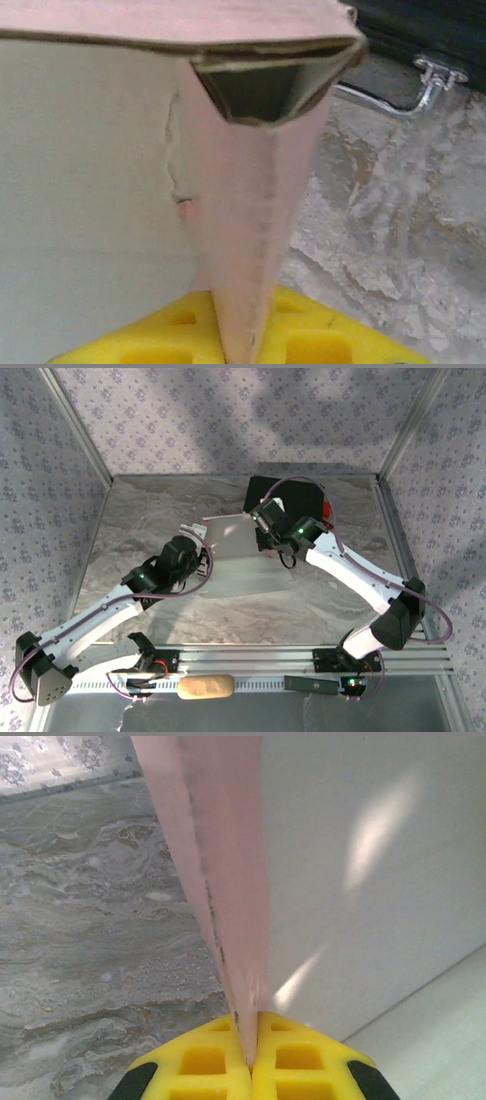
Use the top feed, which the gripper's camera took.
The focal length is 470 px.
the metal handle seen at (x=428, y=95) sideways distance from gripper - Right by 13 cm.
depth reading for the metal handle seen at (x=428, y=95) - 31 cm.
